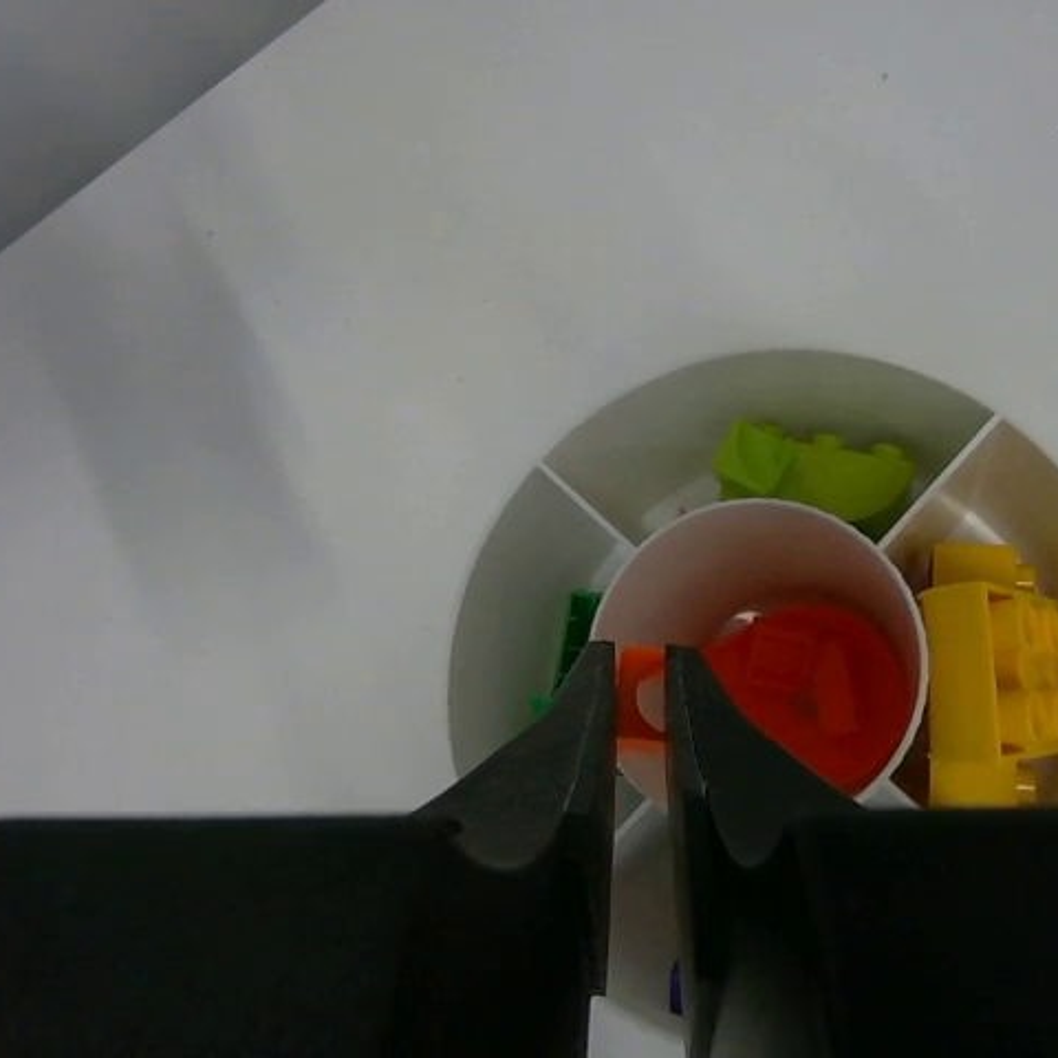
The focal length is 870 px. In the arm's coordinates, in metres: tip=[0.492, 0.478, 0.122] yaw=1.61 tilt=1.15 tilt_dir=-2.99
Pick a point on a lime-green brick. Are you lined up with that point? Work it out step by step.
Lime-green brick: pixel (812, 468)
Spot straight below the gripper: (641, 665)
Error right in the picture ≈ 0.028 m
Error up in the picture ≈ 0.059 m
Picture right, in the arm's axes = (cos(yaw), sin(yaw)) = (cos(1.61), sin(1.61)) = (-0.039, 0.999)
Picture up, in the arm's axes = (-sin(yaw), cos(yaw)) = (-0.999, -0.039)
Move = error right × picture right + error up × picture up = 0.028 × (-0.039, 0.999) + 0.059 × (-0.999, -0.039) = (-0.060, 0.026) m
Goal = tip + move = (0.492, 0.478) + (-0.060, 0.026) = (0.432, 0.504) m
Distance to move = √((-0.060)² + 0.026²) = 0.065 m
Lined up (within 0.02 m)? 0.065 ≥ 0.02, so no
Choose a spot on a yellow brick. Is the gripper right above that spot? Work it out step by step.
Yellow brick: pixel (1010, 673)
Spot straight below the gripper: (641, 665)
Error right in the picture ≈ 0.063 m
Error up in the picture ≈ -0.001 m
Picture right, in the arm's axes = (cos(yaw), sin(yaw)) = (cos(1.61), sin(1.61)) = (-0.039, 0.999)
Picture up, in the arm's axes = (-sin(yaw), cos(yaw)) = (-0.999, -0.039)
Move = error right × picture right + error up × picture up = 0.063 × (-0.039, 0.999) + (-0.001) × (-0.999, -0.039) = (-0.001, 0.063) m
Goal = tip + move = (0.492, 0.478) + (-0.001, 0.063) = (0.491, 0.541) m
Distance to move = √((-0.001)² + 0.063²) = 0.063 m
Lined up (within 0.02 m)? 0.063 ≥ 0.02, so no
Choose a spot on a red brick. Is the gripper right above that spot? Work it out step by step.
Red brick: pixel (818, 686)
Spot straight below the gripper: (641, 665)
Error right in the picture ≈ 0.027 m
Error up in the picture ≈ 0.002 m
Picture right, in the arm's axes = (cos(yaw), sin(yaw)) = (cos(1.61), sin(1.61)) = (-0.039, 0.999)
Picture up, in the arm's axes = (-sin(yaw), cos(yaw)) = (-0.999, -0.039)
Move = error right × picture right + error up × picture up = 0.027 × (-0.039, 0.999) + 0.002 × (-0.999, -0.039) = (-0.003, 0.027) m
Goal = tip + move = (0.492, 0.478) + (-0.003, 0.027) = (0.489, 0.505) m
Distance to move = √((-0.003)² + 0.027²) = 0.027 m
Lined up (within 0.02 m)? 0.027 ≥ 0.02, so no
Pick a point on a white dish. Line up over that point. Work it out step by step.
White dish: pixel (514, 578)
Spot straight below the gripper: (641, 665)
Error right in the picture ≈ -0.047 m
Error up in the picture ≈ 0.031 m
Picture right, in the arm's axes = (cos(yaw), sin(yaw)) = (cos(1.61), sin(1.61)) = (-0.039, 0.999)
Picture up, in the arm's axes = (-sin(yaw), cos(yaw)) = (-0.999, -0.039)
Move = error right × picture right + error up × picture up = -0.047 × (-0.039, 0.999) + 0.031 × (-0.999, -0.039) = (-0.029, -0.048) m
Goal = tip + move = (0.492, 0.478) + (-0.029, -0.048) = (0.463, 0.430) m
Distance to move = √((-0.029)² + (-0.048)²) = 0.056 m
Lined up before the move (within 0.02 m)? 0.056 ≥ 0.02, so no
